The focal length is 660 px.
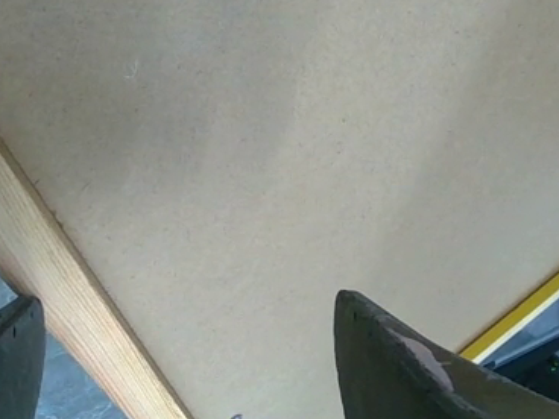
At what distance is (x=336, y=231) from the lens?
23.2 centimetres

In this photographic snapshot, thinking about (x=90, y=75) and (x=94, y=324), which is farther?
(x=94, y=324)

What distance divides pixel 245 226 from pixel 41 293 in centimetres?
6.8

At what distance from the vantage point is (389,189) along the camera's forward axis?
0.775 feet

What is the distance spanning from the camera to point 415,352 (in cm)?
10.6

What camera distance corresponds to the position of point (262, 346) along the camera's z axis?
0.248 metres

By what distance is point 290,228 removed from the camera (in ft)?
0.696

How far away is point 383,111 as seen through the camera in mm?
206

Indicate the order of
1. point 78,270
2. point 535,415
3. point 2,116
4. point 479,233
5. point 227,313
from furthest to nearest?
point 479,233, point 227,313, point 78,270, point 2,116, point 535,415

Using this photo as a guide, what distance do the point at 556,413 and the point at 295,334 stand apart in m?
0.178

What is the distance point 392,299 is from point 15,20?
0.217 m

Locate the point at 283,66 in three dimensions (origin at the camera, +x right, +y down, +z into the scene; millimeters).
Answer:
(0, -36, 167)

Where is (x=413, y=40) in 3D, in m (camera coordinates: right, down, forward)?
(0.037, -0.048, 0.194)

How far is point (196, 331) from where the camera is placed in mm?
214

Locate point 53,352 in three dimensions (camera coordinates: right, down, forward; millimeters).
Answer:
(-68, 43, 189)

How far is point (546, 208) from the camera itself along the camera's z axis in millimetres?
342

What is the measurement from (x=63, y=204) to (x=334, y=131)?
0.085 m

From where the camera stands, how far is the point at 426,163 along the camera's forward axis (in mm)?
241

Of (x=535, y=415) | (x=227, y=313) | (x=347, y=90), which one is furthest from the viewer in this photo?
(x=227, y=313)

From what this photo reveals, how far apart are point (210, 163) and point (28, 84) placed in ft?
0.188

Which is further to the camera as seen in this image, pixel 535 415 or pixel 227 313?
pixel 227 313

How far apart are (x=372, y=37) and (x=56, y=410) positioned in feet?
0.495

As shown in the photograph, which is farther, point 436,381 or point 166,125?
point 166,125
